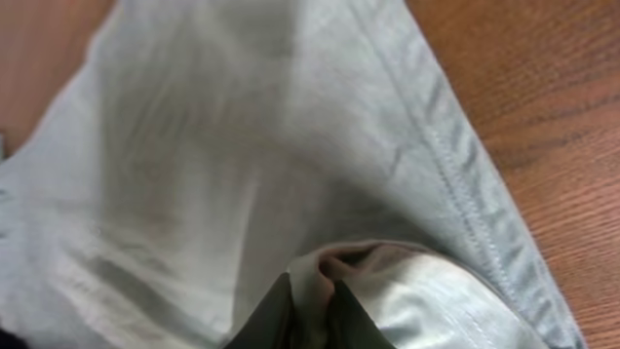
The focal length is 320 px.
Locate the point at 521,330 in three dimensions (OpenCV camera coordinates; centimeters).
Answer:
(9.6, 7.1, 14.4)

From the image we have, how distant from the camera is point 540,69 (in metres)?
0.124

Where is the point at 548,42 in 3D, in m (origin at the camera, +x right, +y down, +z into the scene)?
(0.092, -0.051, 0.122)

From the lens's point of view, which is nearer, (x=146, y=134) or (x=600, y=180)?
(x=600, y=180)

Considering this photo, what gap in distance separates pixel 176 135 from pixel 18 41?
242 mm

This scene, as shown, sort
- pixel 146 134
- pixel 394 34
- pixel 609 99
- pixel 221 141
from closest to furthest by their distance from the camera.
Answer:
pixel 609 99 < pixel 394 34 < pixel 221 141 < pixel 146 134

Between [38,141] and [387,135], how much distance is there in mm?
377

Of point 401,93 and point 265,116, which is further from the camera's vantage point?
point 265,116

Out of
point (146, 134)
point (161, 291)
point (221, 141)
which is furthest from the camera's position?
point (161, 291)

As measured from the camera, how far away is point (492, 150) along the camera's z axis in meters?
0.137

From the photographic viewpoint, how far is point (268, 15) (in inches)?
7.02

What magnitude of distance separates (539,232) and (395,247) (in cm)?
6.3

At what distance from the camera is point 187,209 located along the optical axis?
0.240 m

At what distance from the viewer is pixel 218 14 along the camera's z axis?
0.638 feet

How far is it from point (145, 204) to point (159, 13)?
5.88 inches

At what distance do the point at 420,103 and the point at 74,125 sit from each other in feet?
1.028

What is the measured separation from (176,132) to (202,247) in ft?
0.289

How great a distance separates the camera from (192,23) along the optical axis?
0.205 m

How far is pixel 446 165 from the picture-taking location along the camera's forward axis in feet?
0.483

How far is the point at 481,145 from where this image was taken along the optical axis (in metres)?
0.139

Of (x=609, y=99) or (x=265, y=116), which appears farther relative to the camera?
(x=265, y=116)

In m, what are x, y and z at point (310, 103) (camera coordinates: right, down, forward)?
(0.000, -0.039, 0.175)

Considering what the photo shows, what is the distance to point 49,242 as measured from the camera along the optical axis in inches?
14.52
